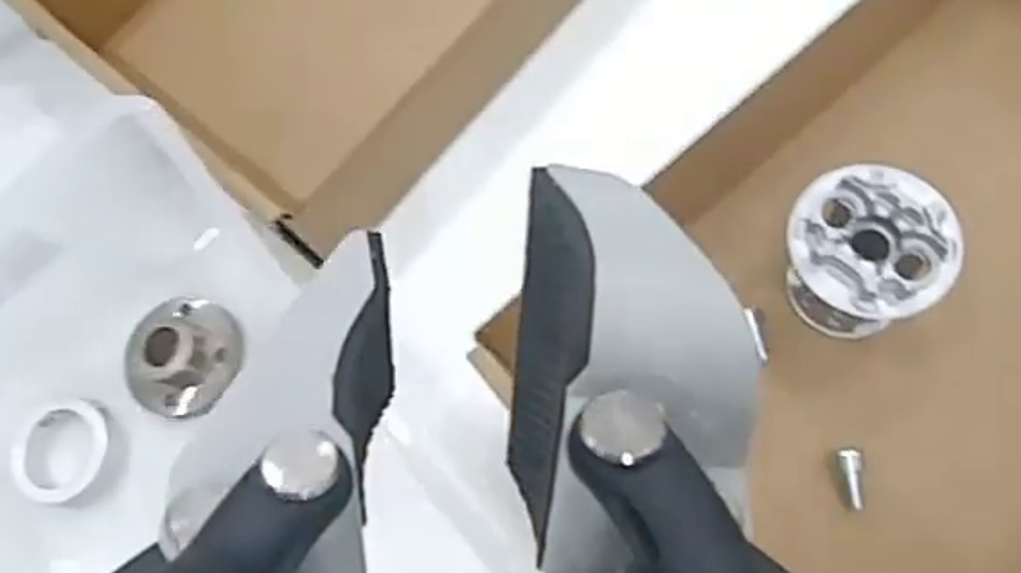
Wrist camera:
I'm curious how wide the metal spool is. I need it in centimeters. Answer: Around 5.9 centimetres
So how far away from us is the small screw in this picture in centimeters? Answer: Around 32.0 centimetres
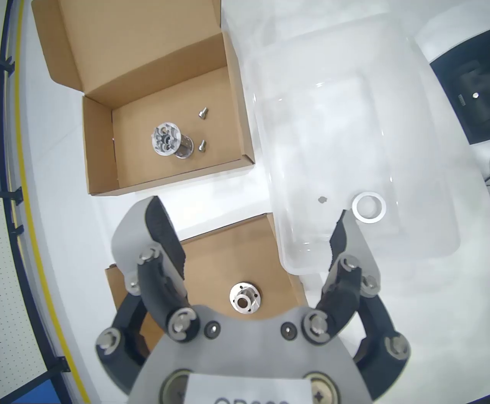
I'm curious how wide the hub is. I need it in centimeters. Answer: Around 5.4 centimetres
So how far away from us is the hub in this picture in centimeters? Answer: Around 31.1 centimetres
